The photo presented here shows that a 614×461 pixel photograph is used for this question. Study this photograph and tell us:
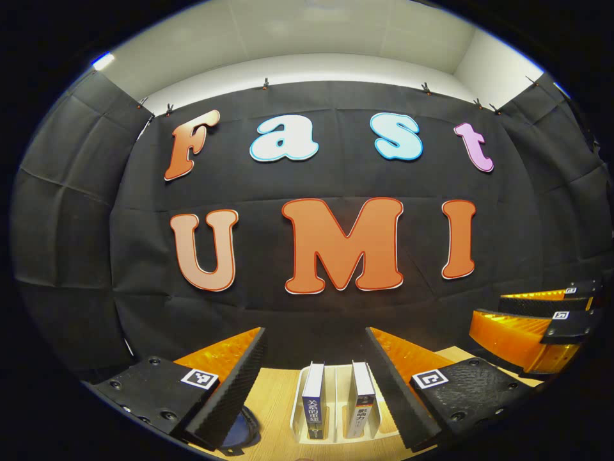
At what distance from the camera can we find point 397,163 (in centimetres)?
58.3

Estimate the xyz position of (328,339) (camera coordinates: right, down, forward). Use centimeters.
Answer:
(6.8, 40.3, 58.1)

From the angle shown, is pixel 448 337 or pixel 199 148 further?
pixel 199 148

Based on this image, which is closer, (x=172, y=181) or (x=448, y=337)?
(x=448, y=337)

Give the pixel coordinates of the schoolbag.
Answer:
(240,430)

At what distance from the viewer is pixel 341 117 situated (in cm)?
62.2

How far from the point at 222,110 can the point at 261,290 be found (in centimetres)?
84.3

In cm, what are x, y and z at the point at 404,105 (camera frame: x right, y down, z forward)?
(38.1, -56.4, 60.0)

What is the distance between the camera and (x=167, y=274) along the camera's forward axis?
0.67m

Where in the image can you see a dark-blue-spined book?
(313,402)

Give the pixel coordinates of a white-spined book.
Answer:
(362, 400)

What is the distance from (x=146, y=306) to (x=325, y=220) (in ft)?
2.76

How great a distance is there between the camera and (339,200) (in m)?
0.59

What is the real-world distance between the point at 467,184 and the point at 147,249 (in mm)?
1262

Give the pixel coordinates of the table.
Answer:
[269,397]

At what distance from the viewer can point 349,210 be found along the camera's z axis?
0.59 meters

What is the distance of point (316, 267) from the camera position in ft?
1.93

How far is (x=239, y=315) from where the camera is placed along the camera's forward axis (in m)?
0.63

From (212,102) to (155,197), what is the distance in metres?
0.56

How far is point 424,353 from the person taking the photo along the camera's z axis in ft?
0.29
